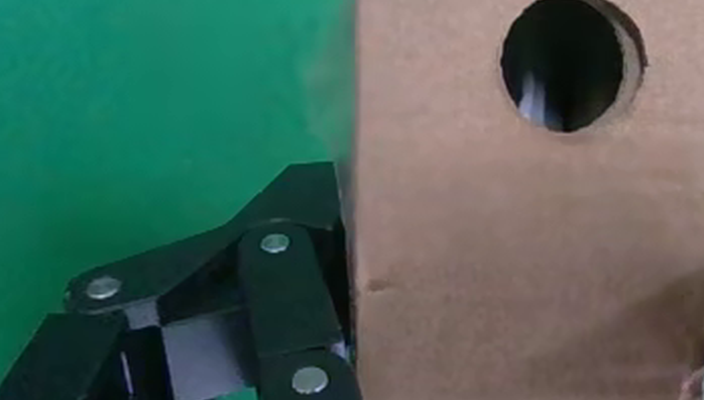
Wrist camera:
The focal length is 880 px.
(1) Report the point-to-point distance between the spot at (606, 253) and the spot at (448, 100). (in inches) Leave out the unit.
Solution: 1.1
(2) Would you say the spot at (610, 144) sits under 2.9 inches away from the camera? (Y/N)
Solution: N
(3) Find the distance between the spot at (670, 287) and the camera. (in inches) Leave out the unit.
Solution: 4.5
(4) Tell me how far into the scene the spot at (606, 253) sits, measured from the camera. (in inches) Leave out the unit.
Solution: 4.5
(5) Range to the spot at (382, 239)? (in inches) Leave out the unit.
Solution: 4.6
